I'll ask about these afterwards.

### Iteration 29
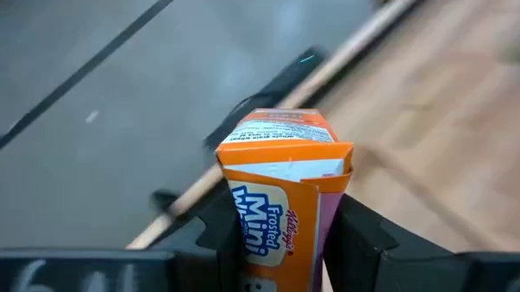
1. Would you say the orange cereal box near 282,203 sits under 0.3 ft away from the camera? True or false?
True.
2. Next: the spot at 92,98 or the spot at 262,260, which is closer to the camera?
That would be the spot at 262,260.
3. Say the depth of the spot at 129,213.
Depth: 4.5 ft.
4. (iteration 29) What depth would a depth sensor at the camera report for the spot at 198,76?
Maybe 4.9 ft.

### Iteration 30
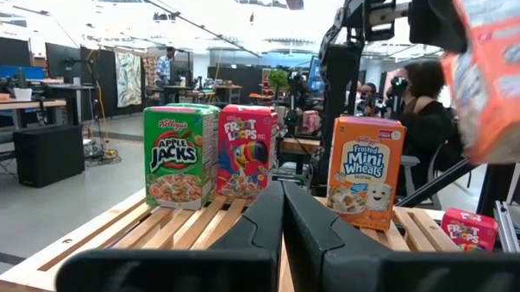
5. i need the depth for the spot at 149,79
17.9 ft, roughly.
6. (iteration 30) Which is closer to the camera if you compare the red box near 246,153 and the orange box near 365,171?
The orange box, by the look of it.
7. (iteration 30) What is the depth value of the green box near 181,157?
Its depth is about 1.1 ft.
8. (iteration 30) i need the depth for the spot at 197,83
Roughly 16.4 ft.
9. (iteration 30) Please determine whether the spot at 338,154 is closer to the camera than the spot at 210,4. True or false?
True.
